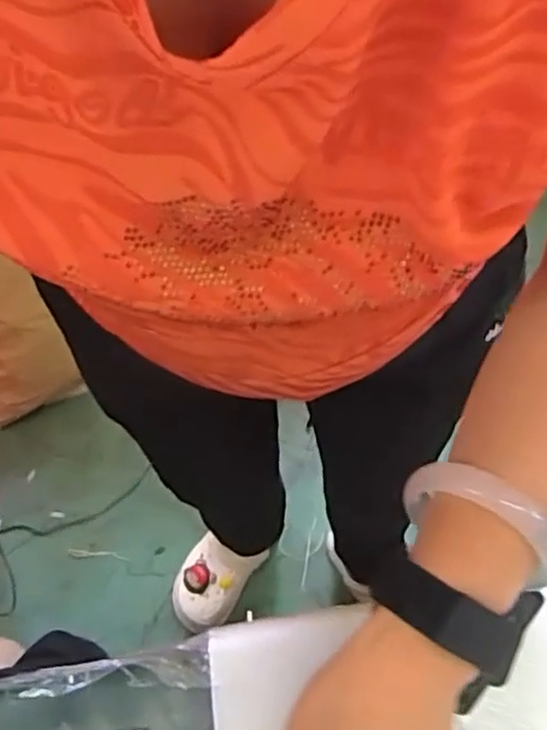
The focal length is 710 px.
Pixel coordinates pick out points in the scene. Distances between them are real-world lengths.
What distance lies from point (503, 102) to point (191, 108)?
9.3cm

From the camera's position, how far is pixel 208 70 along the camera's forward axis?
194 mm

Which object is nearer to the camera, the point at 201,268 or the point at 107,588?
the point at 201,268

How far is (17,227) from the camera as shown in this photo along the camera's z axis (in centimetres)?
25.4

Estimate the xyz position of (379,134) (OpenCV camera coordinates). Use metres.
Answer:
(0.034, -0.073, 0.235)

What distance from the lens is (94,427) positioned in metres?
1.243

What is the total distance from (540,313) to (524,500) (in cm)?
8.4

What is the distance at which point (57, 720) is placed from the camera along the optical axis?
1.219 ft

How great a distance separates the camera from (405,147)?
23.3 centimetres

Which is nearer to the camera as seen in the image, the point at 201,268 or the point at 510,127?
the point at 510,127

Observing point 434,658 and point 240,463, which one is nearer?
point 434,658

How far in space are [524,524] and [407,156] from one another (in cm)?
15.5

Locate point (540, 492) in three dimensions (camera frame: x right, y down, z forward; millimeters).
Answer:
(109, 53, 290)

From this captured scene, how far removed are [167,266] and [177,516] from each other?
95.4 centimetres

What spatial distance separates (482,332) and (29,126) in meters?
0.375

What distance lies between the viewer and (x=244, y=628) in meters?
0.401

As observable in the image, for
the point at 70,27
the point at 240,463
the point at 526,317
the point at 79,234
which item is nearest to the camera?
the point at 70,27

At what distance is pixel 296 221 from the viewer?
0.870 ft

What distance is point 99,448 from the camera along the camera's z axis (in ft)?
4.003

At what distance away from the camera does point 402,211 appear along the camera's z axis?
0.253 m

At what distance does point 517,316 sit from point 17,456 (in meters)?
1.055

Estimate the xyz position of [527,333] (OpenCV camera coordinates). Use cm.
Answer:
(11.3, -1.3, 32.1)

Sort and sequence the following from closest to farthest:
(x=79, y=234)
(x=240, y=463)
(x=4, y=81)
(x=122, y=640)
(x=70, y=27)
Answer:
(x=70, y=27)
(x=4, y=81)
(x=79, y=234)
(x=240, y=463)
(x=122, y=640)
